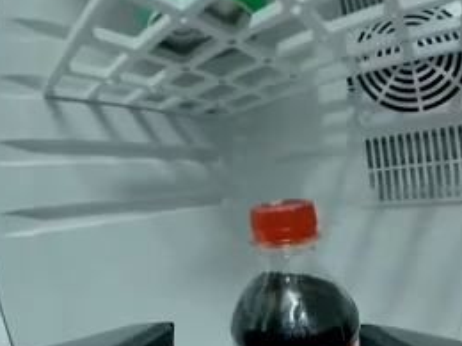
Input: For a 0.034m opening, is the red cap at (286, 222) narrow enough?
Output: Yes
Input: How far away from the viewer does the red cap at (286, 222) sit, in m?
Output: ~0.107m
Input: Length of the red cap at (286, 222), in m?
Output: ~0.027m
